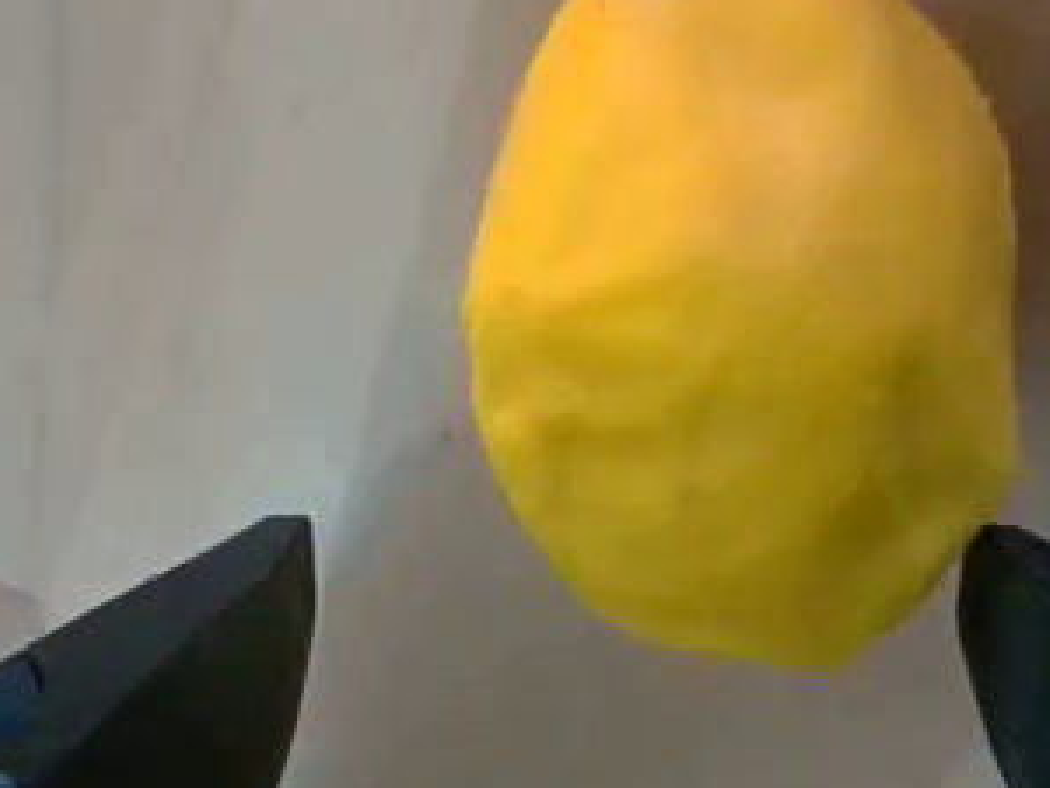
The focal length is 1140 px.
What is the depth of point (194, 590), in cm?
8.8
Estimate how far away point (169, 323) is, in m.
0.156
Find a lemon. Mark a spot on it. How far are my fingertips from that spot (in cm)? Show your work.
Where the fingertips would meet: pixel (609, 581), depth ≈ 11.0 cm
Lemon: pixel (747, 295), depth ≈ 8.3 cm
Ahead = object depth − fingertip depth = 8.3 − 11.0 = -2.7 cm
Right of the fingertips ≈ 0.8 cm
Down from the fingertips ≈ -2.5 cm
Distance = √(ahead² + right² + down²) = √((-2.7)² + 0.8² + (-2.5)²) = 3.8 cm
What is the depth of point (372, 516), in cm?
16.7
